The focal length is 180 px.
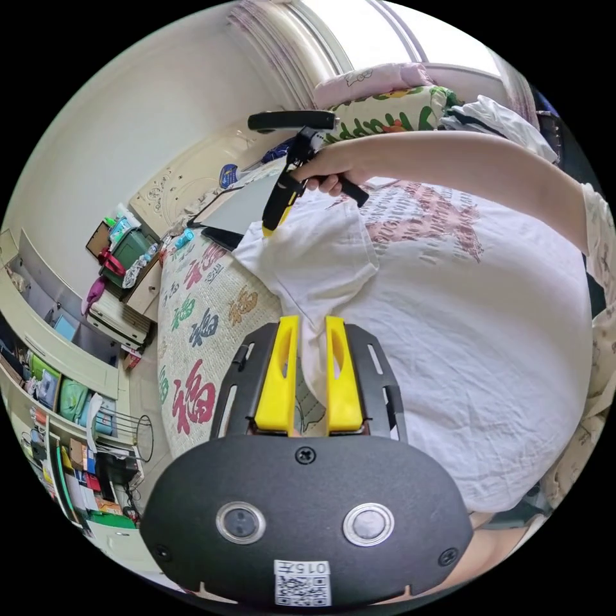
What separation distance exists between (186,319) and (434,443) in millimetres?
943

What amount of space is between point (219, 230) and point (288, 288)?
1076 millimetres

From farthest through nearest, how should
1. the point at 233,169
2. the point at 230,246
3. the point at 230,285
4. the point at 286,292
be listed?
the point at 233,169, the point at 230,246, the point at 230,285, the point at 286,292

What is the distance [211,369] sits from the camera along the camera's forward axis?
0.49 metres

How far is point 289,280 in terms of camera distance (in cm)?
50.2

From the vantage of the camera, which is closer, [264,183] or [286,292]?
[286,292]

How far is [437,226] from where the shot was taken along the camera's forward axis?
392 millimetres

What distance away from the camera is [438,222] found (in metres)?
0.40

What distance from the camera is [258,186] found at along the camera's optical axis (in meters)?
1.52

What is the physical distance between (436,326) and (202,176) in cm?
415.3

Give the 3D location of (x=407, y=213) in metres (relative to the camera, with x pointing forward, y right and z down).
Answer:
(0.460, 0.301, -0.312)

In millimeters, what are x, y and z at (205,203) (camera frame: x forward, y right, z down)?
(2349, -1723, -1820)

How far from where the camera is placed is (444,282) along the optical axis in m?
0.32

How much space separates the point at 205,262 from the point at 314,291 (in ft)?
2.97

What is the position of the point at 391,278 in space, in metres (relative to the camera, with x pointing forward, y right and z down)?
(0.374, 0.182, -0.079)

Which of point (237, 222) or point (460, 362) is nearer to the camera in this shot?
point (460, 362)

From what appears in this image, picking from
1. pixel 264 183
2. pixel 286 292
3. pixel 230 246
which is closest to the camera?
pixel 286 292

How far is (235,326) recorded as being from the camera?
1.748 ft

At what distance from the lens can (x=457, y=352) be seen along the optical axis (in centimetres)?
24.8

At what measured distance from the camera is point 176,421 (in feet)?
1.42

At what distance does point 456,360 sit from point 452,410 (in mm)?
86

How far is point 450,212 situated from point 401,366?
1.620ft

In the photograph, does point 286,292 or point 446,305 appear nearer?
point 446,305
